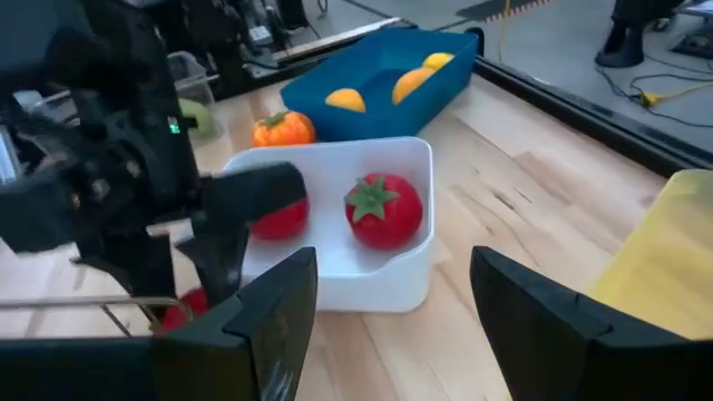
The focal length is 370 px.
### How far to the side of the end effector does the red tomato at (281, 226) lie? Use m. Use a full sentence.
The sideways correction needed to align the end effector with the red tomato at (281, 226) is 0.081 meters left.

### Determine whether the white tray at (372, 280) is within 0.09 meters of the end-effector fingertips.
Nope.

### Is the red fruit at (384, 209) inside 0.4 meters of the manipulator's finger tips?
Yep.

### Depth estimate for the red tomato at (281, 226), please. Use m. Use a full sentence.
Measured from the camera, the red tomato at (281, 226) is 0.332 meters away.

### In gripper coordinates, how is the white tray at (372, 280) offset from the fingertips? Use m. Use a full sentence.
In the gripper's frame, the offset from the fingertips to the white tray at (372, 280) is 0.001 meters left, 0.084 meters down and 0.122 meters forward.

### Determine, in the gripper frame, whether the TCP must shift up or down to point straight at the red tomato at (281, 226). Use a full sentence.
In the gripper's own frame, pointing straight at the red tomato at (281, 226) requires the gripper to move down.

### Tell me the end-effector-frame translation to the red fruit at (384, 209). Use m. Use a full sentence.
The fingertips will meet the red fruit at (384, 209) after a gripper-frame move of 0.011 meters right, 0.054 meters down and 0.178 meters forward.

